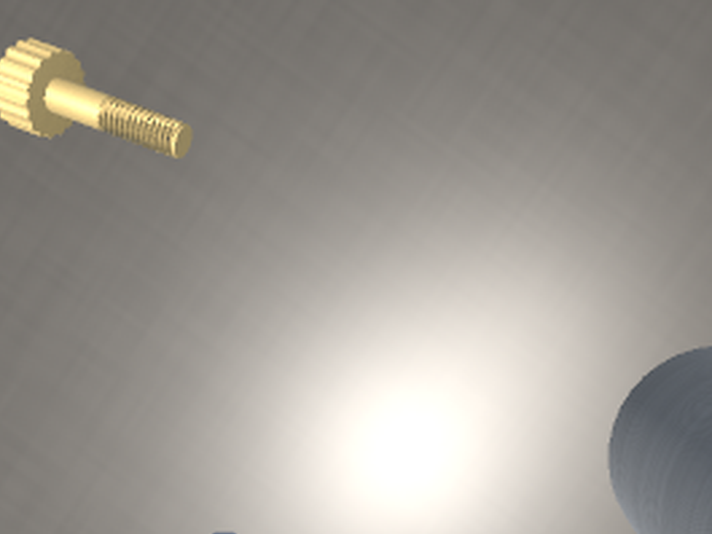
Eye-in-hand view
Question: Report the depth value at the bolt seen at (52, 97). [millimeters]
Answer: It's roughly 248 mm from the lens.

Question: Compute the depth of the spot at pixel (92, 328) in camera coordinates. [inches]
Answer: It's roughly 10.4 in from the lens.

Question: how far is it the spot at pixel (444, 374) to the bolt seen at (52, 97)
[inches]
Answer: Estimated: 6.0 in.

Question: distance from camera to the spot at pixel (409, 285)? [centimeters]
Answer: 24.6 cm.

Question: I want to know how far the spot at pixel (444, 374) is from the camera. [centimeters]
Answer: Roughly 24.2 cm from the viewpoint.

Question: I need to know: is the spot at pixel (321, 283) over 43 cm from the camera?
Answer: No

